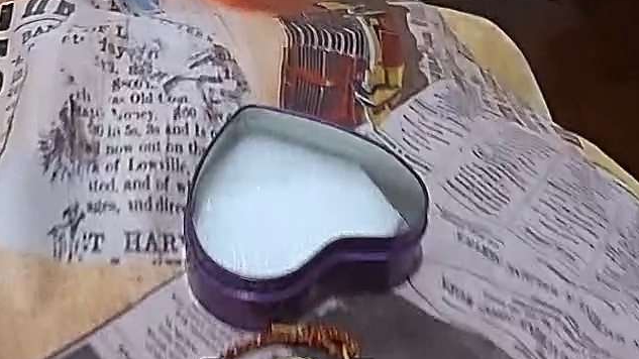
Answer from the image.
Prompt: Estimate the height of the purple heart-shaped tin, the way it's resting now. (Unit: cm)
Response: 1.8 cm

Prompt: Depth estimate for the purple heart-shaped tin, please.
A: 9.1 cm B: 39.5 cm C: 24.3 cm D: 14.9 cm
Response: C

